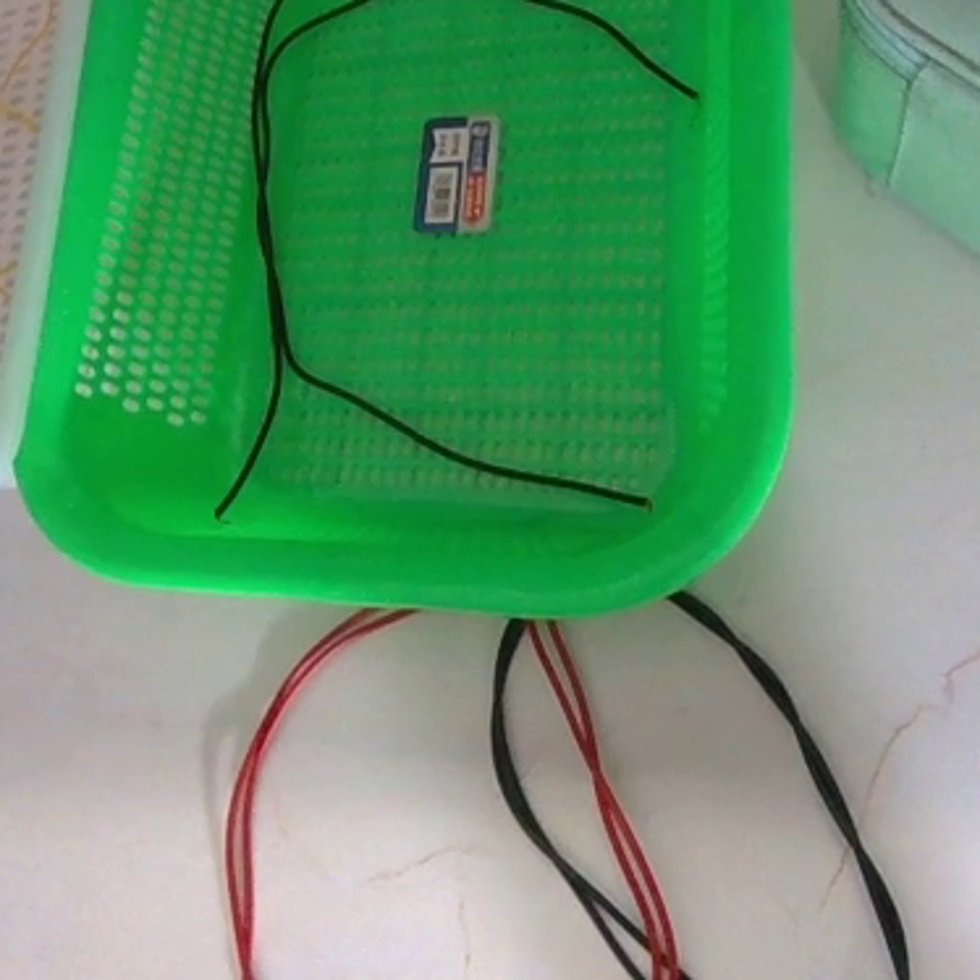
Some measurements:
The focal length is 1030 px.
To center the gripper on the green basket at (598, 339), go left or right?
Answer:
Right, as far as I can tell.
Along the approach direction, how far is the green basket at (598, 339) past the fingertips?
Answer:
0.297 metres from the fingertips.
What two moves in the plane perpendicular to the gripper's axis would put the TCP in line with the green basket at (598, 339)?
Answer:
The gripper should go 0.050 metres right and 0.106 metres down.
